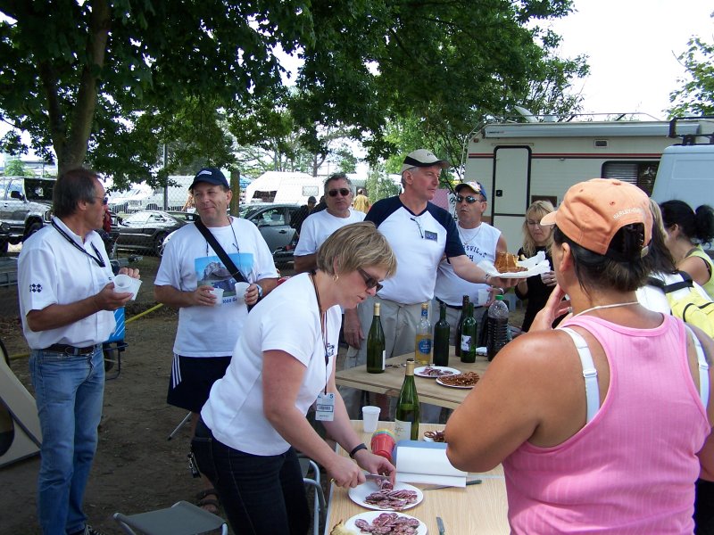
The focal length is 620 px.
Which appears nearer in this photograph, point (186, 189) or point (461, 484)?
point (461, 484)

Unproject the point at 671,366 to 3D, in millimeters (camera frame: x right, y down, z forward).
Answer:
(669, 211, 1316)

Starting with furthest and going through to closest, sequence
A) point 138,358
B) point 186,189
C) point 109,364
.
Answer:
point 186,189 → point 138,358 → point 109,364

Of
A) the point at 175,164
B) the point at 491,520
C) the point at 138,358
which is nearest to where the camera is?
the point at 491,520

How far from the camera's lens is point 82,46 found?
5.60m

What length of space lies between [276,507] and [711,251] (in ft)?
19.4

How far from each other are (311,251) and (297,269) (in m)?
0.21

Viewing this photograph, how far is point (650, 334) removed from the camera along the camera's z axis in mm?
1318

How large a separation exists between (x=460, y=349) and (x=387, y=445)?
1634 millimetres

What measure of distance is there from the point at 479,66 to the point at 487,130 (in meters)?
1.36

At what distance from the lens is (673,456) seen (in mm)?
1319

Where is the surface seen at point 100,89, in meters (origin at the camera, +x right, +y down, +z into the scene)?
(-3.63, -2.52, 8.77)

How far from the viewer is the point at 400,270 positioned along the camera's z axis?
4211mm

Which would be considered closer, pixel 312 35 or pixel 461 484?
pixel 461 484

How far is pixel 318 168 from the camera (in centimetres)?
6656

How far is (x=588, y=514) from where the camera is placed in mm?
1303

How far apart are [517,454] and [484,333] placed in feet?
9.82

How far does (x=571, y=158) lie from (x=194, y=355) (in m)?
8.20

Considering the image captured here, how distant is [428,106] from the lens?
45.3 ft

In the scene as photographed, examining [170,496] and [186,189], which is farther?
[186,189]

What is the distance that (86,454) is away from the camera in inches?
127

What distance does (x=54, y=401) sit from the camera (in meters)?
2.98

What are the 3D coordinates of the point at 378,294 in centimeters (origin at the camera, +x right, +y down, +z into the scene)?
(15, 19, 433)
